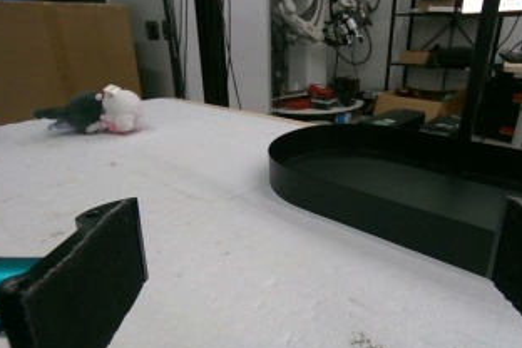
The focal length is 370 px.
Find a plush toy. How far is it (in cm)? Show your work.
Pixel: (121, 101)
Edges: (117, 87), (117, 131)
Span in the image = 131 − 87 = 44 px
Physical span ≈ 5.8 cm
Depth = focal length × physical span ÷ span in the image = 370 × 5.8 ÷ 44 = 48.8 cm
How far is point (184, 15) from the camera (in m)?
1.573
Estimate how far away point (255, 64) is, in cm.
262.1
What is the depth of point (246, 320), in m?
0.179
